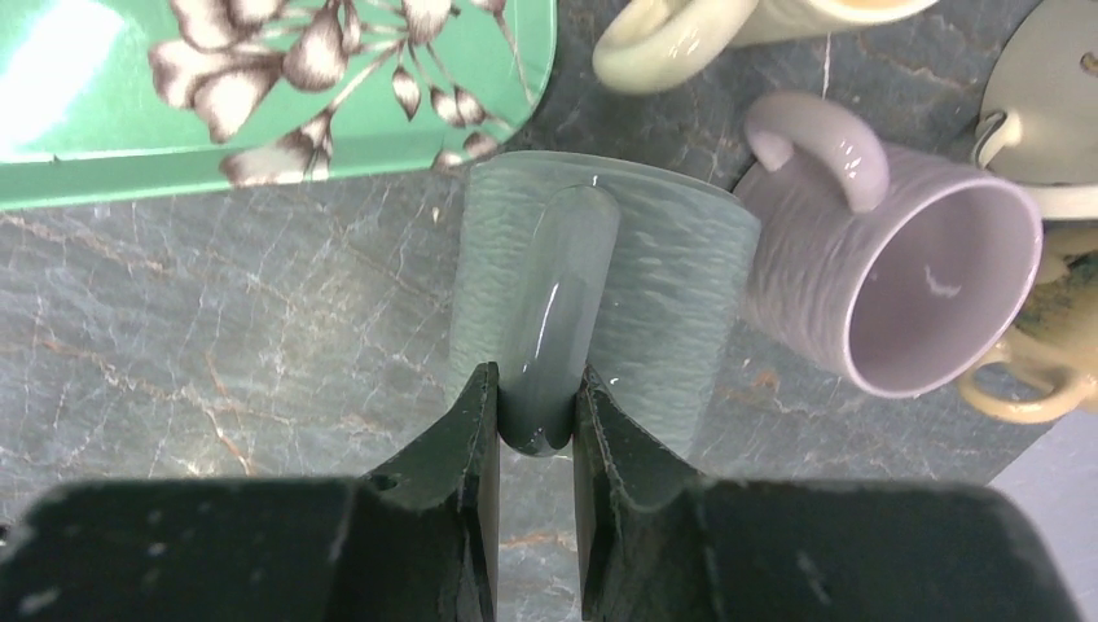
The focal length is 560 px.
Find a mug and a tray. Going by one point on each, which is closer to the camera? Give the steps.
Mug: at (897, 324), depth ≈ 25.2 cm
Tray: at (172, 96), depth ≈ 18.9 cm
Compare the depths: 18.9 < 25.2
Answer: tray
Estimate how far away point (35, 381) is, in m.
0.219
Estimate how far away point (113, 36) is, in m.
0.178
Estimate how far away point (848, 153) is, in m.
0.188
